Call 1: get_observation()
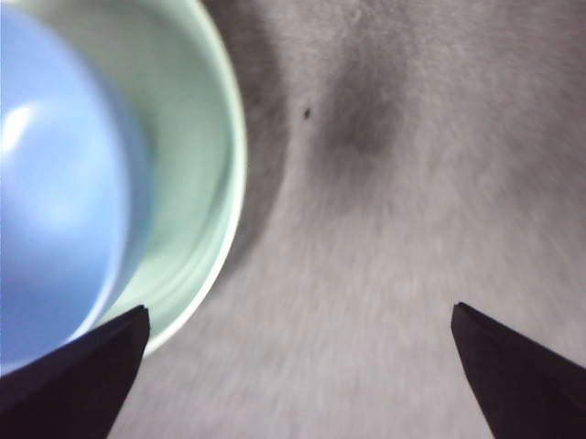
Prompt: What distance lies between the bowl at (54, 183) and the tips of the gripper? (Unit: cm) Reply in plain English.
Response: The gap is 15.8 cm.

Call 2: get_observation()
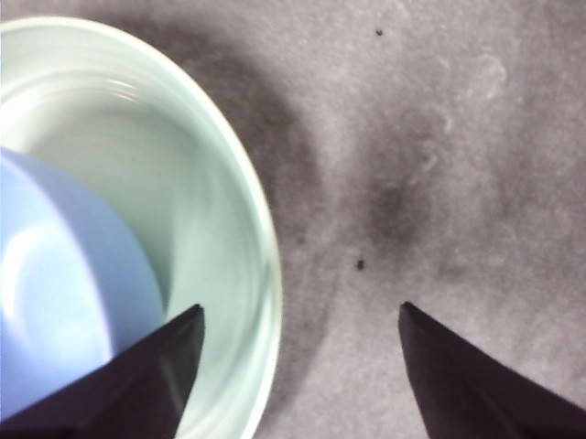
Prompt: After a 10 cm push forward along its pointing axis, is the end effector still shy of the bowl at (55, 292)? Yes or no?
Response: No

